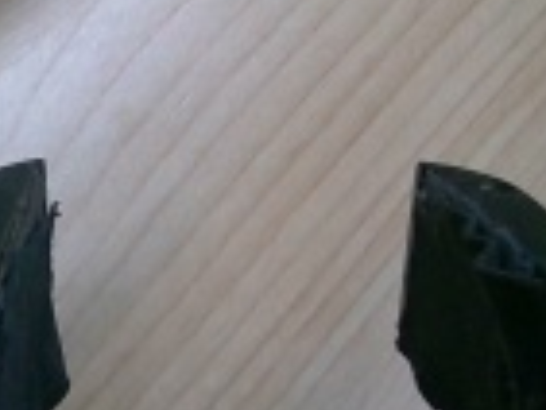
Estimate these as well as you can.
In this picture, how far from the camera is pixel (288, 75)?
about 169 mm

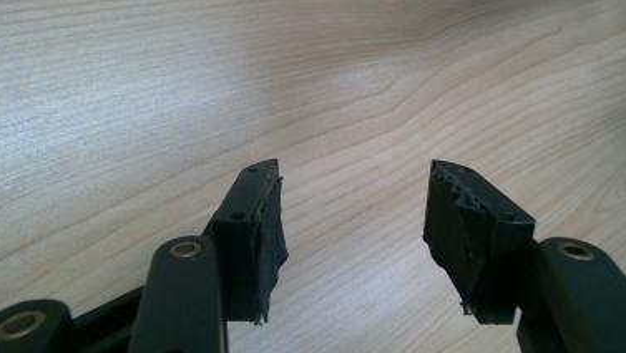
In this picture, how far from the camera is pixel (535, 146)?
about 224 mm

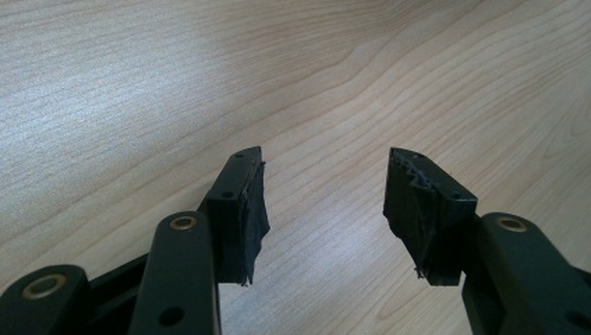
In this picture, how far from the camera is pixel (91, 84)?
about 103 mm

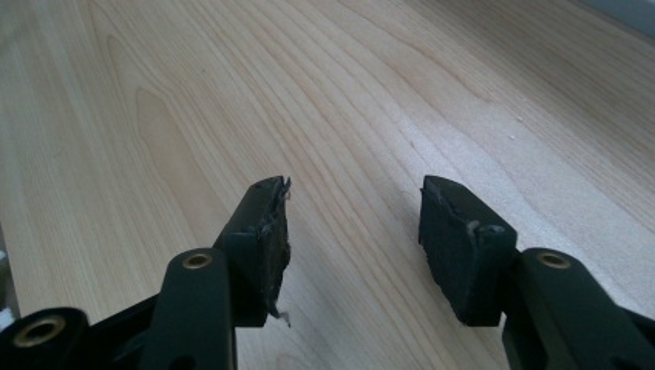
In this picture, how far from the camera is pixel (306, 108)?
about 160 mm

